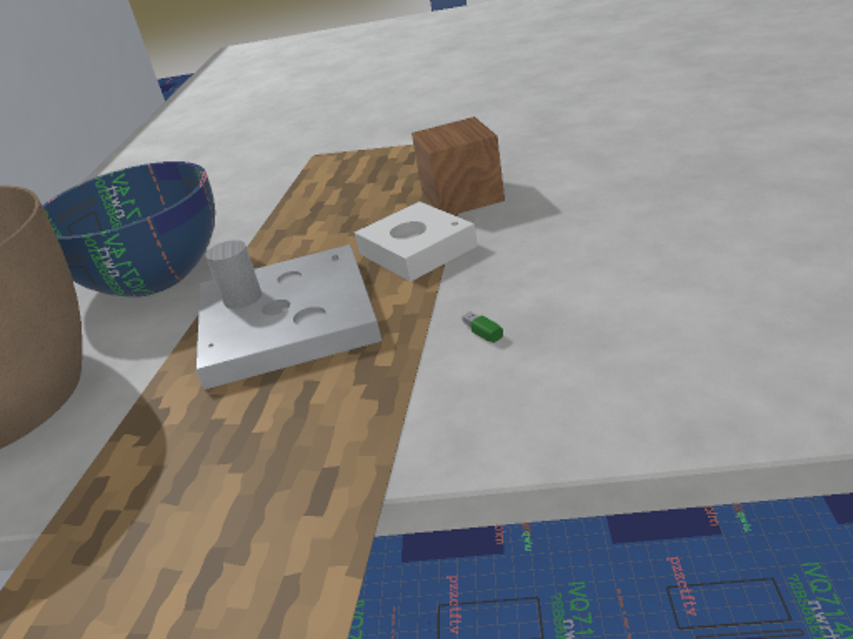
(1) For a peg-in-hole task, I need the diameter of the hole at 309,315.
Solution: 2.5 cm
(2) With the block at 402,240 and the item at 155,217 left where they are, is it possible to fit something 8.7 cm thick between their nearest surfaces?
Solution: yes
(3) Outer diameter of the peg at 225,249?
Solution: 3.1 cm
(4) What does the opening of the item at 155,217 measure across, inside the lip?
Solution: 14.3 cm
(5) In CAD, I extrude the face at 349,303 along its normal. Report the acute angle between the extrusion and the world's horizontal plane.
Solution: 90°
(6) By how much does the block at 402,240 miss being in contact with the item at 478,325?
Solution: 8.3 cm
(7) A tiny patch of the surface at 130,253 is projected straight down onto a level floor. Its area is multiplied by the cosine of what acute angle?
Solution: 82°
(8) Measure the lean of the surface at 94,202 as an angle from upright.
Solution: 6°
